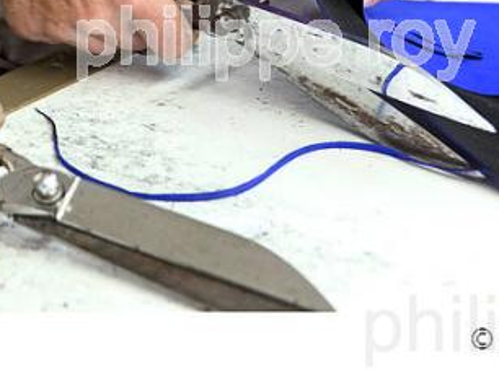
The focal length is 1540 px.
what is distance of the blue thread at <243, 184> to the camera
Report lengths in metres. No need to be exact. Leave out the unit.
0.82
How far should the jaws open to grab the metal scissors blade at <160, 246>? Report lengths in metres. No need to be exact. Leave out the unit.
0.03
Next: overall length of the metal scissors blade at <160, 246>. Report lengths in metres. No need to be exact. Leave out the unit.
0.17
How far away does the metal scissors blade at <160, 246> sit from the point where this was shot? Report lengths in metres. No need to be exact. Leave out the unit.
0.73
